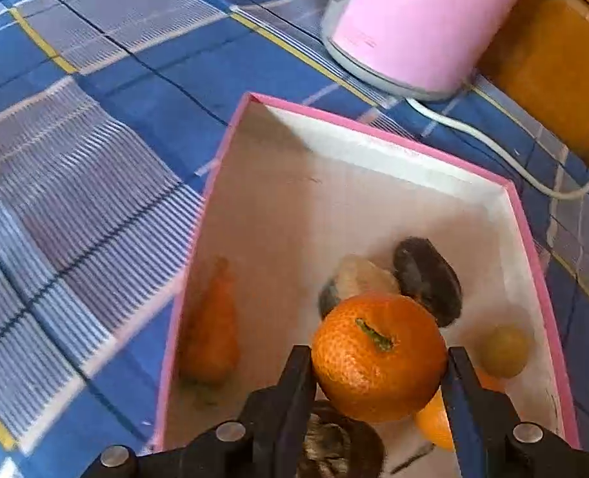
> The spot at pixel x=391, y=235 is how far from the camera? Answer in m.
0.219 m from the camera.
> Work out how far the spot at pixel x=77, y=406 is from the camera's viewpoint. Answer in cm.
Roughly 12.9 cm.
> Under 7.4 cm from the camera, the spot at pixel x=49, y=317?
no
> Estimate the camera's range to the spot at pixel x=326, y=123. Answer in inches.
About 8.8 in from the camera.
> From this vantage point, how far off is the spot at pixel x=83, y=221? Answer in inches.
Its depth is about 6.8 in.
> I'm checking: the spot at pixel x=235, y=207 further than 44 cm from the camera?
no
